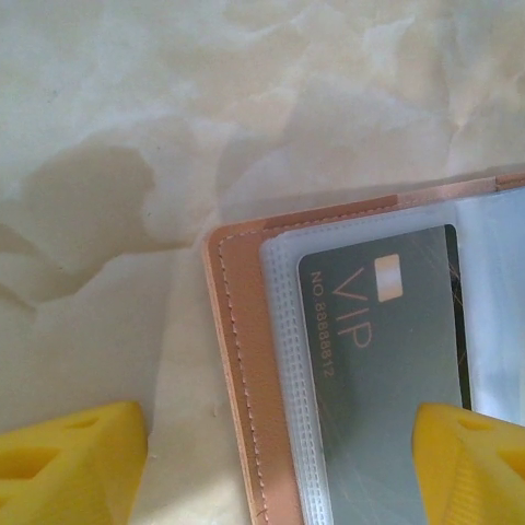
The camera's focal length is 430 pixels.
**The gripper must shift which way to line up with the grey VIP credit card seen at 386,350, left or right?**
right

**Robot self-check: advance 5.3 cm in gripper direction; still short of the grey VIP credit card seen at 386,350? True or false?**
false

